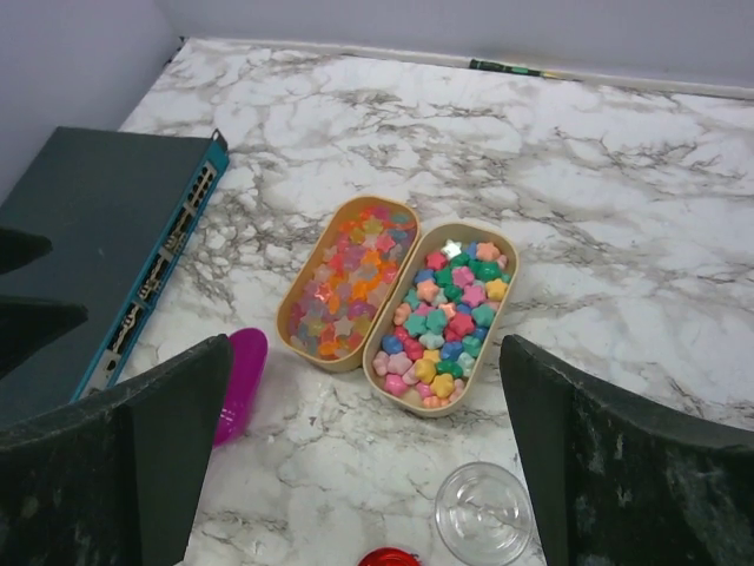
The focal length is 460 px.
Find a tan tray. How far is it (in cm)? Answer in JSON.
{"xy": [464, 232], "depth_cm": 47.7}
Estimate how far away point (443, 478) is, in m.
0.409
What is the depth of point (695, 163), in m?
0.489
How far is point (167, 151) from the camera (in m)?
0.612
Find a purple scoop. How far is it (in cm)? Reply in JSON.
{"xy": [250, 341], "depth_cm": 45.3}
